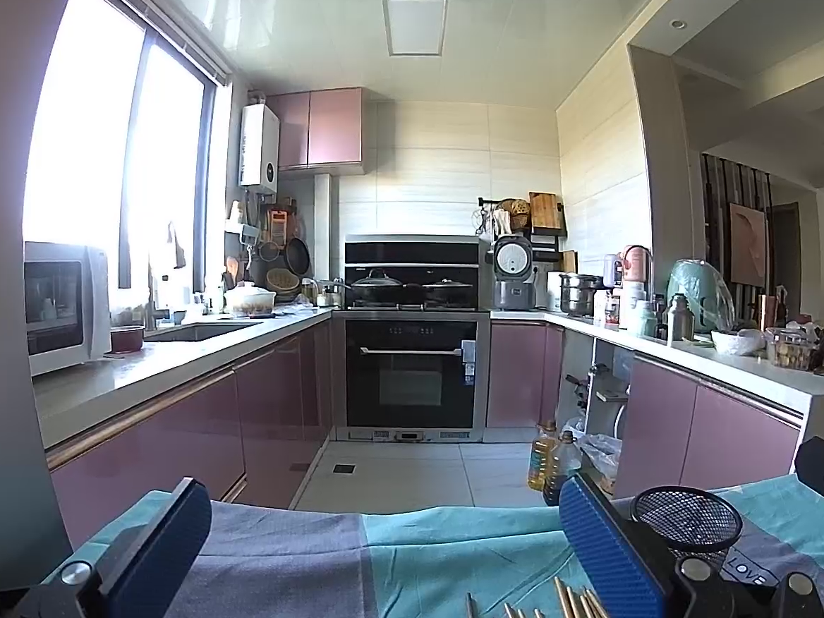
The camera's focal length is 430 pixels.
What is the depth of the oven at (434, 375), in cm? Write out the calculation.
True size ≈ 84.4 cm
Edges: (344, 374), (485, 376)
Apparent size = sqrt((485 - 344)^2 + (376 - 374)^2) = 141 px
Depth = focal length * true size / apparent size = 430 * 84.4 / 141 = 257.4 cm
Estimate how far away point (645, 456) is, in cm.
124.6
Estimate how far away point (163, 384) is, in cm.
75.8
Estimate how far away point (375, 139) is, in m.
2.87
